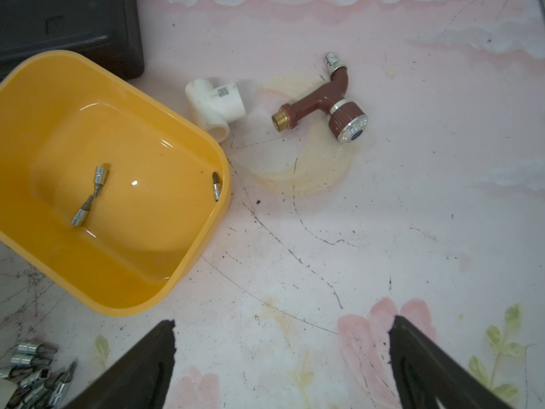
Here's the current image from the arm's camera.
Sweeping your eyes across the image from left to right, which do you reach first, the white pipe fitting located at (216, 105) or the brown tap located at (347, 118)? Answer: the white pipe fitting
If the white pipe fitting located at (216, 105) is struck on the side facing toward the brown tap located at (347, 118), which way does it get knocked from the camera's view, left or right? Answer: left
